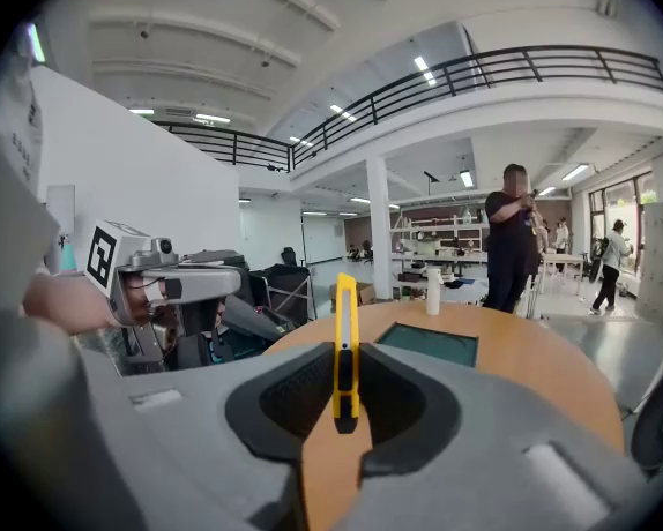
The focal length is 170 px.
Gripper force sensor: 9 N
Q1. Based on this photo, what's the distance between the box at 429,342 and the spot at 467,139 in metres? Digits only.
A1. 3.18

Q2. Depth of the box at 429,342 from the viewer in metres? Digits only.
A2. 0.39

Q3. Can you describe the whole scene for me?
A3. A gripper holds a yellow and black utility knife above a round wooden table with a dark green mat and a white bottle on it. Around it is a large white indoor space with a railed upper level, shelves and a few people in the background. On the left, a hand is near another device that carries a black and white square marker.

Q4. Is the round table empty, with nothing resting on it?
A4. No, it isn't empty.

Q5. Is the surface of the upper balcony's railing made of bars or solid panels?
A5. Bars

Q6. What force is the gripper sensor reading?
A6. 9 N

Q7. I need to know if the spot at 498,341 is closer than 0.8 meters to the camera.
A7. yes

